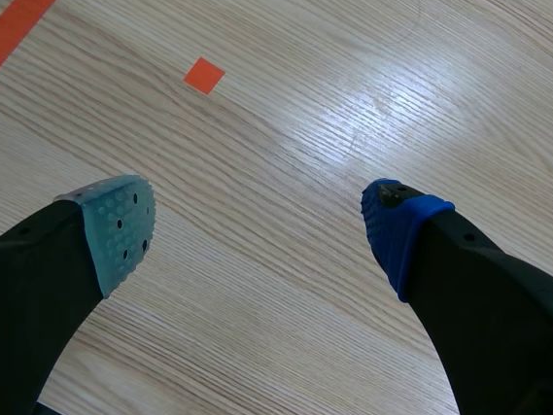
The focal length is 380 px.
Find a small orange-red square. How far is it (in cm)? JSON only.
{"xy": [204, 76], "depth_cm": 25.4}
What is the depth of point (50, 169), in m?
0.227
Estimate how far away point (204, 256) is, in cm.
23.4
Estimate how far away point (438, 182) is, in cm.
26.8
